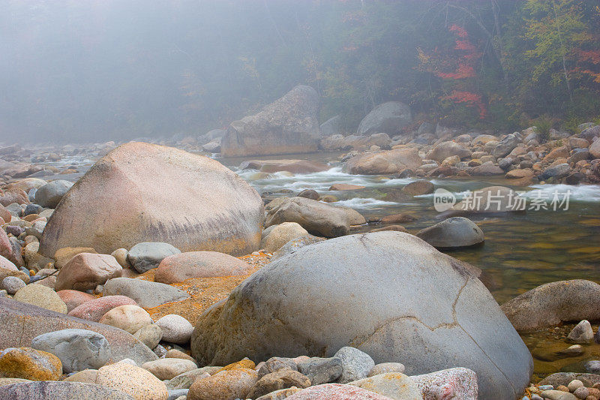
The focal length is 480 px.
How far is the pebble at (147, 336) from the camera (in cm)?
338.3
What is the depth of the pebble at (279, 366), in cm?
244.5
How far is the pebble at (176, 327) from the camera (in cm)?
357.6
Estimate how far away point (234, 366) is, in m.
2.79
